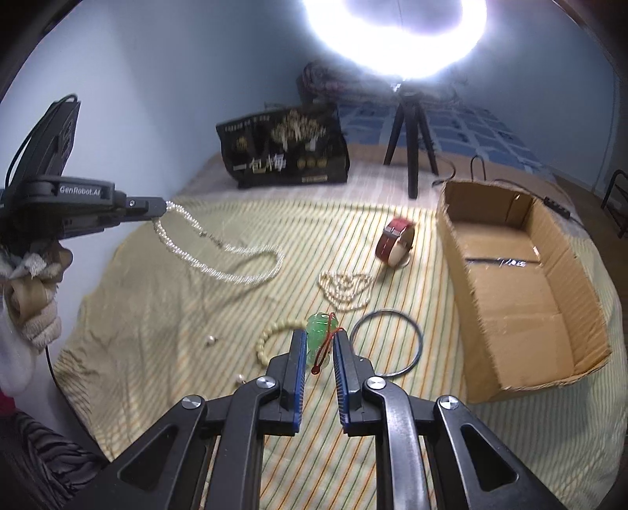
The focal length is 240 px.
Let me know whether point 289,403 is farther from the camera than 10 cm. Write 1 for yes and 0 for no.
0

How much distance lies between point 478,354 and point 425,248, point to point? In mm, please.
About 162 mm apart.

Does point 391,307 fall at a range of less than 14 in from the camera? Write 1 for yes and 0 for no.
1

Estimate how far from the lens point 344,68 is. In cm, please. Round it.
Point 344,68 sits about 77 cm away.

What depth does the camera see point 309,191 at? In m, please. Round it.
It's roughly 0.41 m from the lens.

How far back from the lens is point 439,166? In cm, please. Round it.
It's about 42 cm away.

